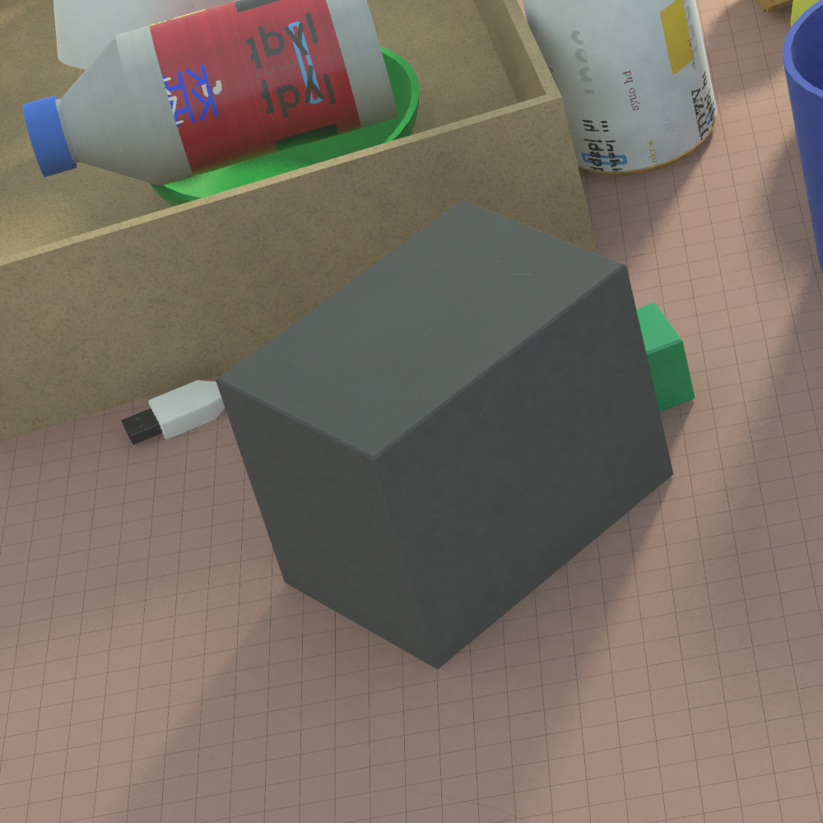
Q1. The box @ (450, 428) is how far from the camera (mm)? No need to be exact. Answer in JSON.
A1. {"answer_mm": 906}

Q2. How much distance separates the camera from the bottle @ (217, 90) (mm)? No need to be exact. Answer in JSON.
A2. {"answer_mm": 1110}

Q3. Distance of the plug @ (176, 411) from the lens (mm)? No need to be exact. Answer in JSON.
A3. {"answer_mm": 1074}

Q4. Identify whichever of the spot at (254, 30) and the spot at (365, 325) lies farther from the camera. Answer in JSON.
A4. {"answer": "spot at (254, 30)"}

